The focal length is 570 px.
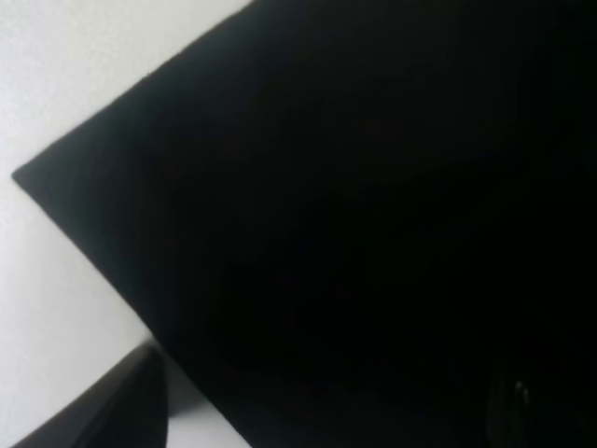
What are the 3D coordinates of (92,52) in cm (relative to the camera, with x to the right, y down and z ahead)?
(-3.8, -3.1, 10.6)

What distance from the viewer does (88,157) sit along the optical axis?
0.110 meters

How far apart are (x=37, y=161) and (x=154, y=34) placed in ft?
0.109

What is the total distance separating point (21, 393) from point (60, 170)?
0.054 metres

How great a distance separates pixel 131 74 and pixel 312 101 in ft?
0.113

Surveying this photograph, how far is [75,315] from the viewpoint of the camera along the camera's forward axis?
4.80 inches

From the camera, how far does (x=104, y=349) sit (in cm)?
12.5

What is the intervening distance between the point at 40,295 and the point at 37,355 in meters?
0.015

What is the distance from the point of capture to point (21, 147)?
110 millimetres

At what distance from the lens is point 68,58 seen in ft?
0.349

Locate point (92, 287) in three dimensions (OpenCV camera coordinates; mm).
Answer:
(-43, 14, 120)

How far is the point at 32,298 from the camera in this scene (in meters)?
0.120

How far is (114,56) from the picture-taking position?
4.20 inches

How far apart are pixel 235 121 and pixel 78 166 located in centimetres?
3.2

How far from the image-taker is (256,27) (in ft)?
0.341

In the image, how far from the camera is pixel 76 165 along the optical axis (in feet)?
0.361

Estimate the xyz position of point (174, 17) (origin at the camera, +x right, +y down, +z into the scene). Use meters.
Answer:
(-0.023, -0.038, 0.106)
